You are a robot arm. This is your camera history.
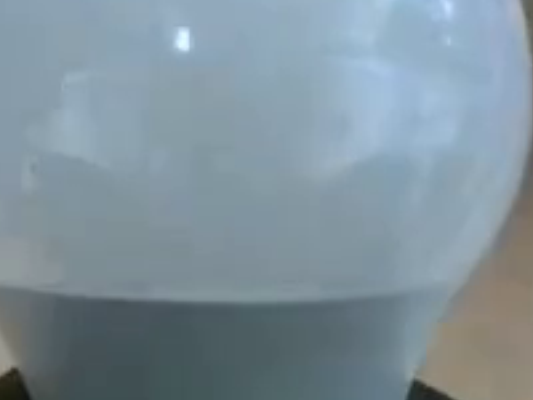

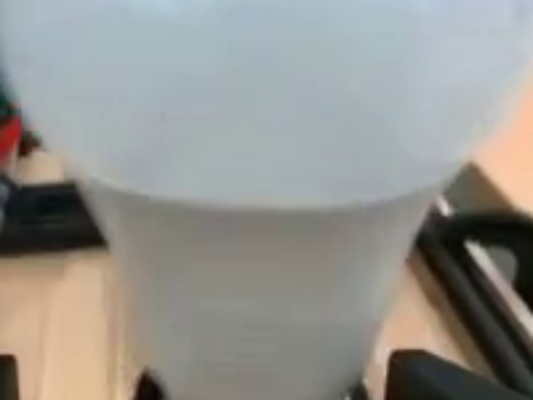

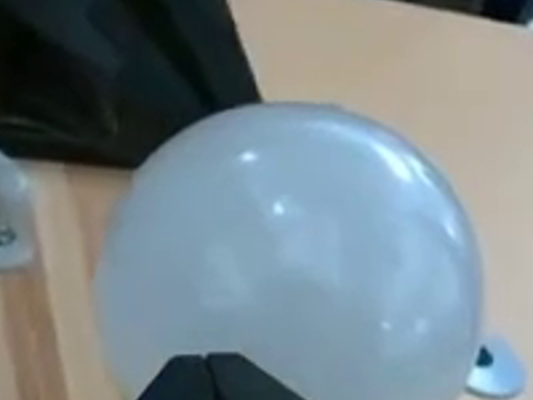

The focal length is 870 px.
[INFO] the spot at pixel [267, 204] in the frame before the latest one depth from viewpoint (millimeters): 83
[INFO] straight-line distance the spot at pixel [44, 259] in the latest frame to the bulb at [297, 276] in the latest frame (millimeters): 426
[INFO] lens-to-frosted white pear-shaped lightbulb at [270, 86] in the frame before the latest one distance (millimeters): 78
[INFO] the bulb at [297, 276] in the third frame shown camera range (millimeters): 132
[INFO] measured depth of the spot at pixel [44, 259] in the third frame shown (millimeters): 532
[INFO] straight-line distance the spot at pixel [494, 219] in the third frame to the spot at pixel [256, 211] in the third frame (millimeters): 665
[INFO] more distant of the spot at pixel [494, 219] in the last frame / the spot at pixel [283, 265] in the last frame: spot at pixel [494, 219] in the last frame
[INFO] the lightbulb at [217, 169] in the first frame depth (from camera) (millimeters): 68
